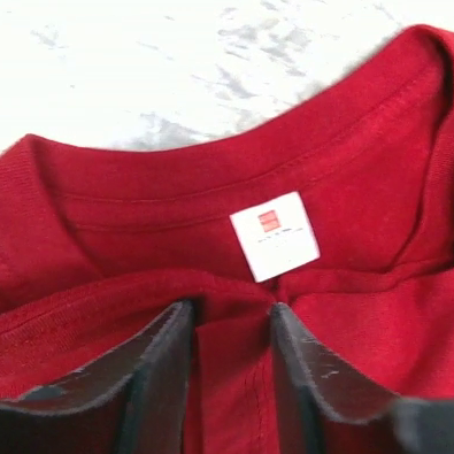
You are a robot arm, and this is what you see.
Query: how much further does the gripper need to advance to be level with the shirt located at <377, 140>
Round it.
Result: 6 cm in the pointing direction.
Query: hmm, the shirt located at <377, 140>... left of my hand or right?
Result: For the shirt located at <377, 140>, it's right.
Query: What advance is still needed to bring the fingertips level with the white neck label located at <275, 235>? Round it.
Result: Roughly 3 cm ahead of the tips.
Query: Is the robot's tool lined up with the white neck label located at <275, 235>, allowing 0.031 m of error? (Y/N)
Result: Y
